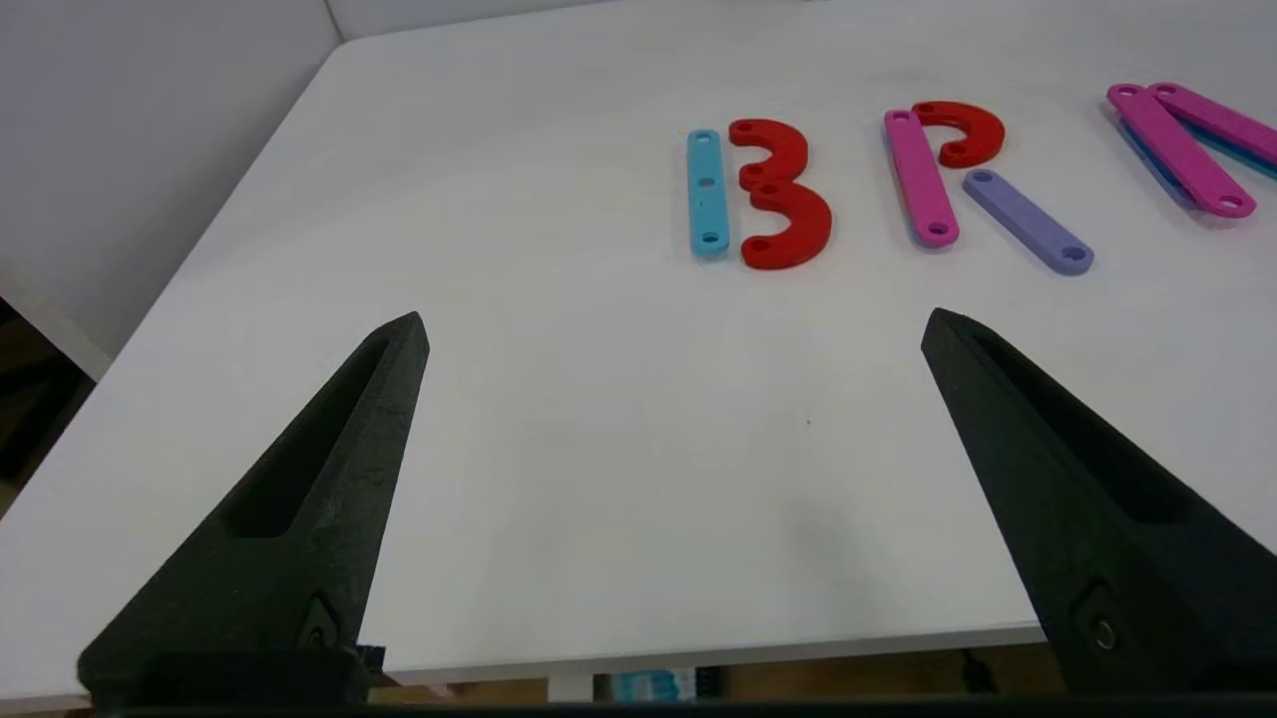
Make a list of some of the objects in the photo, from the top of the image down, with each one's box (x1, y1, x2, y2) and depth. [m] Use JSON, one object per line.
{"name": "pink plastic strip", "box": [1148, 83, 1277, 164], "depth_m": 0.332}
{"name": "pink plastic strip", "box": [1107, 84, 1256, 218], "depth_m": 0.305}
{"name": "red curved plastic piece", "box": [913, 101, 1006, 169], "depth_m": 0.367}
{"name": "pink plastic strip", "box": [884, 110, 959, 247], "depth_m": 0.330}
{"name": "red curved plastic piece", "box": [729, 119, 808, 190], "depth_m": 0.381}
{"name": "blue plastic strip", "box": [687, 130, 730, 256], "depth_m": 0.344}
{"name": "blue plastic strip", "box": [963, 169, 1094, 275], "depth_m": 0.299}
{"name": "red curved plastic piece", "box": [741, 181, 832, 269], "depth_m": 0.329}

